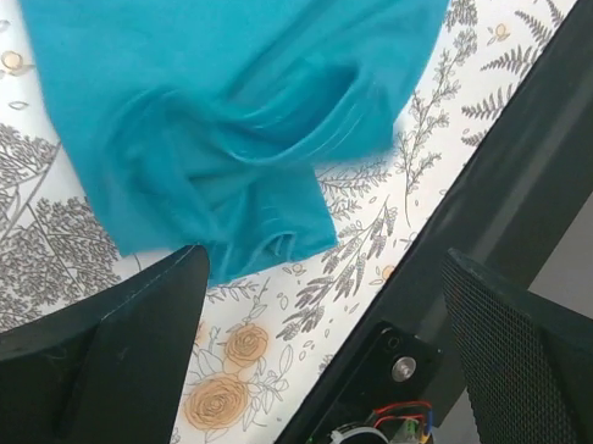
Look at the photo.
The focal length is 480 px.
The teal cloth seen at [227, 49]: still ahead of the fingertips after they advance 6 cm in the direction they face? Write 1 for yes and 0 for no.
1

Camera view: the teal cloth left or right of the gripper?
left

